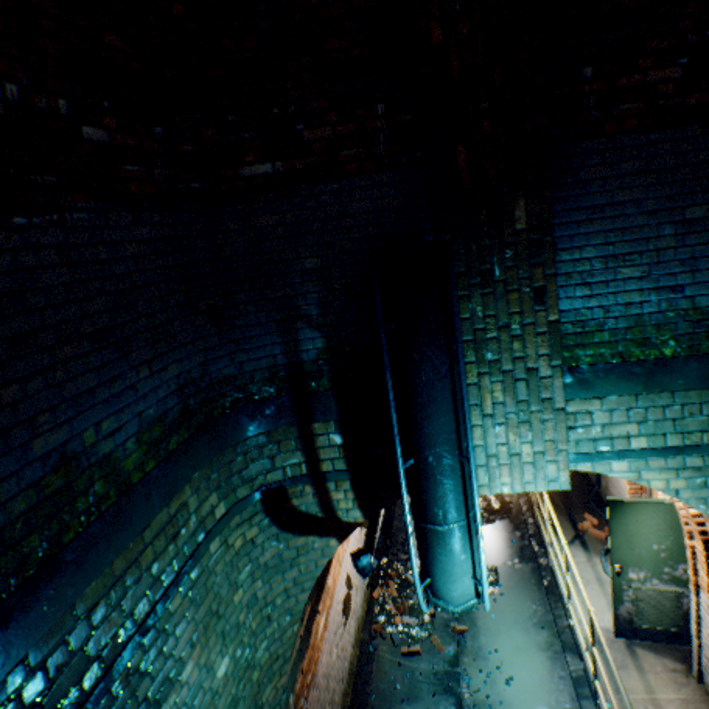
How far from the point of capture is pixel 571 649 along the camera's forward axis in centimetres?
795

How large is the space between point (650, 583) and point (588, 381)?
4.49m

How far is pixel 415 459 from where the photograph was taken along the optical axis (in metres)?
3.59

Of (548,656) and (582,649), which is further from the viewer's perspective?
(548,656)

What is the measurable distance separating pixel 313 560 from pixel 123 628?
2.02 m

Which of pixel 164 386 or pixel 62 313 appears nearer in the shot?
pixel 62 313

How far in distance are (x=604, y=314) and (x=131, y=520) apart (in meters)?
3.45

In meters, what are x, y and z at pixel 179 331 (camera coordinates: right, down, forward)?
(-1.22, -0.17, 3.55)

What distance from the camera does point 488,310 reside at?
367 cm

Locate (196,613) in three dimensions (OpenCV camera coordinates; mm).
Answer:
(-1057, 1736, 3523)

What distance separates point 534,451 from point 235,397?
7.89 feet

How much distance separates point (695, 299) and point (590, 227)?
945 mm

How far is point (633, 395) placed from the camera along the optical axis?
3791 mm

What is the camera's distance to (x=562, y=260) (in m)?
3.60

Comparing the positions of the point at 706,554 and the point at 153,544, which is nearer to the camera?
the point at 153,544

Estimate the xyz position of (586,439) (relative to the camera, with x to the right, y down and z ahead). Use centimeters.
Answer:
(186, 67, 394)

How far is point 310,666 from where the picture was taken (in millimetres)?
5551

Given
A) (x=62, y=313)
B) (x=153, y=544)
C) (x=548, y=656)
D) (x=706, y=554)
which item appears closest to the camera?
(x=62, y=313)

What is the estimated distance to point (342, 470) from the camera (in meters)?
4.34

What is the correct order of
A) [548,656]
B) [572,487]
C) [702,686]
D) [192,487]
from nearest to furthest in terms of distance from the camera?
[192,487] → [702,686] → [548,656] → [572,487]

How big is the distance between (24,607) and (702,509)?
4519 millimetres

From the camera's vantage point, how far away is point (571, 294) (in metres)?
3.66

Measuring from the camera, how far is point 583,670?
24.7ft
